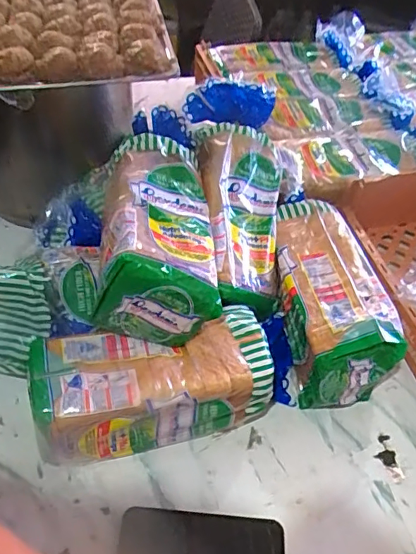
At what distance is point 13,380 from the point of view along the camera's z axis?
0.624m

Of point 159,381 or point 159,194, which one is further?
point 159,194

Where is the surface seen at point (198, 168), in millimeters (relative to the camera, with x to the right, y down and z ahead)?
(-13, -150, 684)

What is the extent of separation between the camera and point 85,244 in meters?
0.668

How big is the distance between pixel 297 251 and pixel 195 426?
0.265m

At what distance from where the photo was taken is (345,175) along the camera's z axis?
777mm

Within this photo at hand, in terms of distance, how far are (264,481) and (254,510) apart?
3.5cm

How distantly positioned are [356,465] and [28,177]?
25.23 inches

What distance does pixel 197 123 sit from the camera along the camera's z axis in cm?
75.6

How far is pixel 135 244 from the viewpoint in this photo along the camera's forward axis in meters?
0.518

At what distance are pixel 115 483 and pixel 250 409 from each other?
0.566 ft

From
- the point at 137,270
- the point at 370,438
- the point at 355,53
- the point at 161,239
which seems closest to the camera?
the point at 137,270

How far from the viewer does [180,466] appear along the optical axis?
0.560 metres

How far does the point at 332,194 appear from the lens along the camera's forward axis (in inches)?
30.24

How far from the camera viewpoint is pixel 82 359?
530 millimetres

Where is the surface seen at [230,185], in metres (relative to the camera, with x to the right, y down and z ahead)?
(0.030, -0.121, 0.656)

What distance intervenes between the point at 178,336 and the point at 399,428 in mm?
304

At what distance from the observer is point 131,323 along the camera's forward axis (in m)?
0.533

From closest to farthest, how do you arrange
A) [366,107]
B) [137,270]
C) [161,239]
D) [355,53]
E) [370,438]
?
[137,270] → [161,239] → [370,438] → [366,107] → [355,53]

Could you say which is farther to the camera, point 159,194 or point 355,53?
point 355,53

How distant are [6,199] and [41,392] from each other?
1.569ft

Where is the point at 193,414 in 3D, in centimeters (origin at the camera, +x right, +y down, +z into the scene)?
(-1.6, 15.2, 54.2)

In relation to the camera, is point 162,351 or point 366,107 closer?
point 162,351
